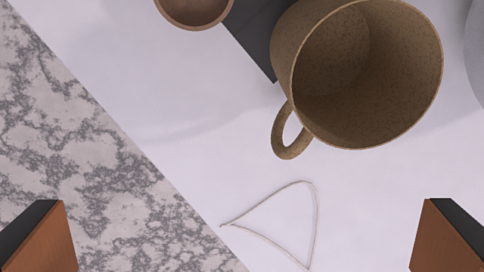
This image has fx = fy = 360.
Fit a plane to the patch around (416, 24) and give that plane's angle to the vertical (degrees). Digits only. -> 0
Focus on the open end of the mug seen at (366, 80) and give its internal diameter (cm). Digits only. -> 9.2
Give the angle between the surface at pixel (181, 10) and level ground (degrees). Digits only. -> 0
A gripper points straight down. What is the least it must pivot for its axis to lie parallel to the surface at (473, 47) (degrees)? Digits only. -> 15
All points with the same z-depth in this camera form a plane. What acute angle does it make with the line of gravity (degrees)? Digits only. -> 66
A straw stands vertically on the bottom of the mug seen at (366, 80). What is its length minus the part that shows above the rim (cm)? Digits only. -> 10.7
